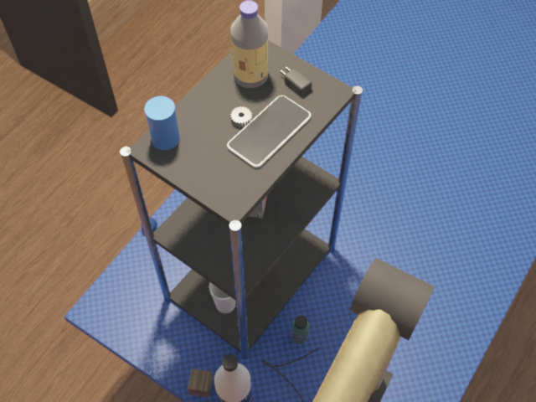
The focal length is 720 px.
(1) The cylinder length? Roughly is fine.
Solution: 10 centimeters
(2) Determine whether the cylinder is narrower than 3 centimeters.
Solution: no
(3) How far off is the bottle at x=249, y=47 from whoever took this picture? Roughly is fine.
Solution: 124 centimeters
(4) Camera-wise, the block at x=200, y=383 or the cylinder, which is closer?
Solution: the cylinder
(5) How long would a straight line from the gear at x=241, y=116 to the cylinder at x=162, y=122 be? Roughly is fine.
Solution: 17 centimeters
